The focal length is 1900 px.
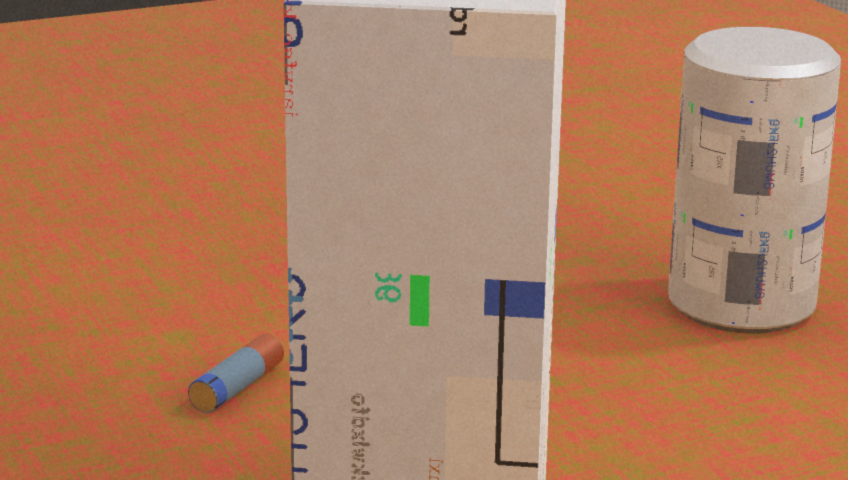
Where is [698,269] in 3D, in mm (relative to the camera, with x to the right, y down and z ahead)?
(119, 13, 824)

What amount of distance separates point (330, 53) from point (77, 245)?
0.388 meters

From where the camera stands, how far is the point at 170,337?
2.685ft

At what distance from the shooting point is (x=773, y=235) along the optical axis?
807 mm

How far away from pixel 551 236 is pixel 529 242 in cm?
3.3

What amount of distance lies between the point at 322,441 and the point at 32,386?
213 millimetres

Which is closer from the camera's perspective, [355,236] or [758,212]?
[355,236]

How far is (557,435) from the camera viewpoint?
2.430 feet

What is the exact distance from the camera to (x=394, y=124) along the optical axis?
56.0cm

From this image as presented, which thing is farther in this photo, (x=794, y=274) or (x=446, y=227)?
(x=794, y=274)

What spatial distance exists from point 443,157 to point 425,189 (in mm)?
12

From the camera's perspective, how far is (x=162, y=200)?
967 millimetres

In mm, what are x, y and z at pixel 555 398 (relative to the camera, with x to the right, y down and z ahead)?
(53, 64, 770)

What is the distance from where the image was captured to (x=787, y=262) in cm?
81.4

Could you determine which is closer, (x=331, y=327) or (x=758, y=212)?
(x=331, y=327)

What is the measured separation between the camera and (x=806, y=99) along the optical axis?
78.7 centimetres

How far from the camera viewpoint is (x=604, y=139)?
3.484 ft

